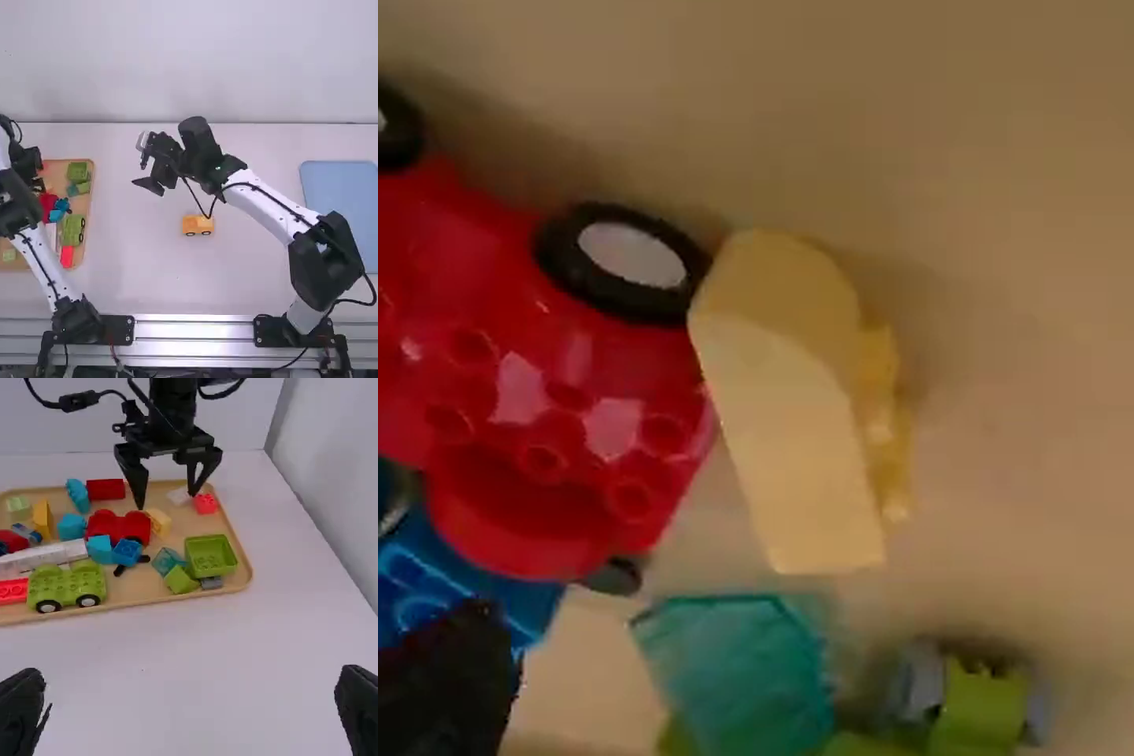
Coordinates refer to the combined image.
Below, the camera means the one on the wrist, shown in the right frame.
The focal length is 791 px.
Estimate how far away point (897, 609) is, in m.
0.178
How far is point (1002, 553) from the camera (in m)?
0.168
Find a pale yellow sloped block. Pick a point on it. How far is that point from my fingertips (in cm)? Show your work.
Where the fingertips would meet: at (870, 634), depth ≈ 9.5 cm
Pale yellow sloped block: at (790, 412), depth ≈ 11.5 cm
Forward = object depth - fingertip depth = 11.5 - 9.5 = 2.0 cm
Right of the fingertips ≈ -1.2 cm
Down from the fingertips ≈ -2.5 cm
Total distance = sqrt(forward^2 + right^2 + down^2) = sqrt(2.0^2 + (-1.2)^2 + (-2.5)^2) = 3.4 cm
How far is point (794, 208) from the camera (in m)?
0.131
